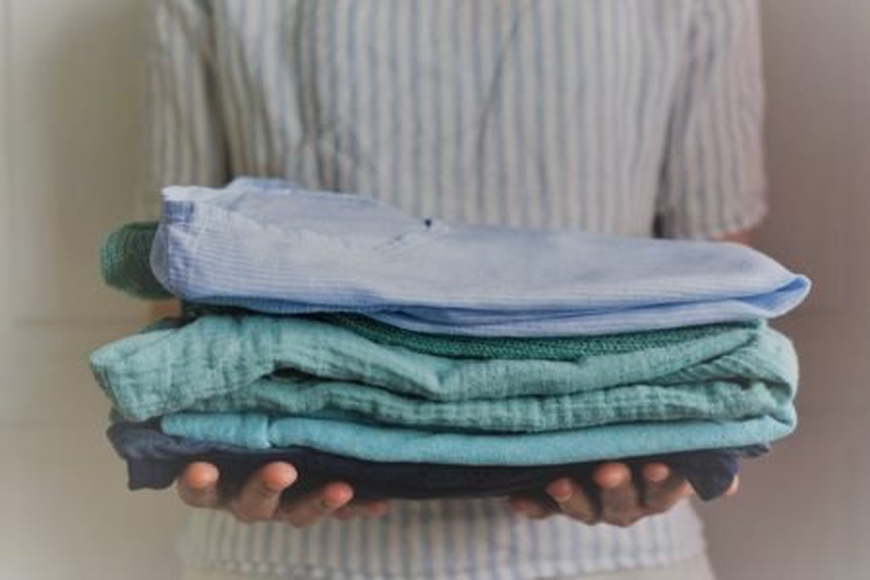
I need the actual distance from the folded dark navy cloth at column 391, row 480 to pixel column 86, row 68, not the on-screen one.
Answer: roughly 469 millimeters
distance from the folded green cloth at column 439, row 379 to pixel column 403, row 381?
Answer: roughly 18 millimeters
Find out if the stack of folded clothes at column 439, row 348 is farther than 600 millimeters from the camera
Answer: yep
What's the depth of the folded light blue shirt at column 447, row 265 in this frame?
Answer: roughly 897 millimeters
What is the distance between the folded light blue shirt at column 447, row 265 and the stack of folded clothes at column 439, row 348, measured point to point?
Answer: roughly 46 millimeters
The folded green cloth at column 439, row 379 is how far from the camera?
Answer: roughly 868 millimeters
